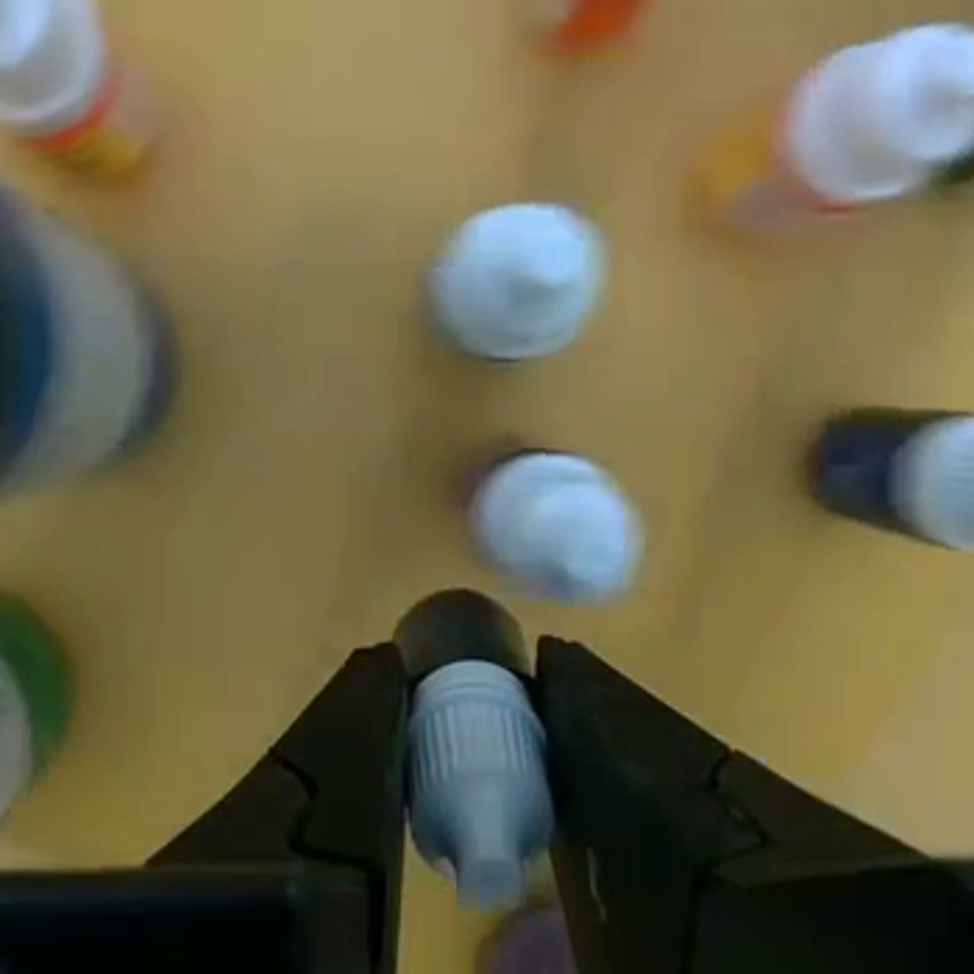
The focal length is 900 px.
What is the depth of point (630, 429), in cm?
14.8
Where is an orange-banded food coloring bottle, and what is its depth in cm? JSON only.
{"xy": [23, 45], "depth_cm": 10.2}
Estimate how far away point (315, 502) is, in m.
0.146
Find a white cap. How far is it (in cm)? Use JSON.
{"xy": [519, 274], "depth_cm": 10.3}
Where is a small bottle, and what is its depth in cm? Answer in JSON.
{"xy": [969, 482], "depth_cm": 11.0}
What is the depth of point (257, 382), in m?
0.144
